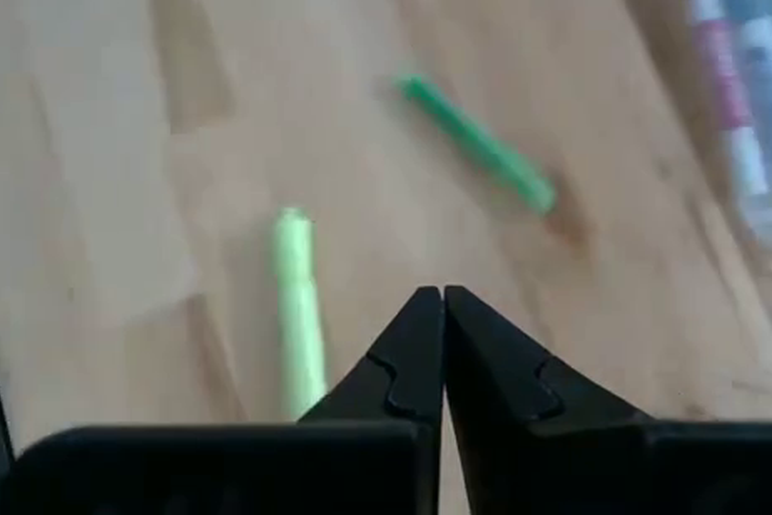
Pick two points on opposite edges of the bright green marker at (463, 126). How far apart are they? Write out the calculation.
Actual size ≈ 8.5 cm
Opposite edges: (406, 76), (554, 205)
Apparent size = √((554 − 406)² + (205 − 76)²) = 196 px
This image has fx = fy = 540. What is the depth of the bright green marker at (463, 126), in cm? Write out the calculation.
Distance = focal length × actual size ÷ apparent size = 540 × 8.5 ÷ 196 = 23.4 cm
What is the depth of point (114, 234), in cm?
23.0
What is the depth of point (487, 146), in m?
0.234
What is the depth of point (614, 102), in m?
0.241
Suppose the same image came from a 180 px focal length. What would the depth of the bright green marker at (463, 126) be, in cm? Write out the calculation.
Distance = focal length × actual size ÷ apparent size = 180 × 8.5 ÷ 196 = 7.8 cm
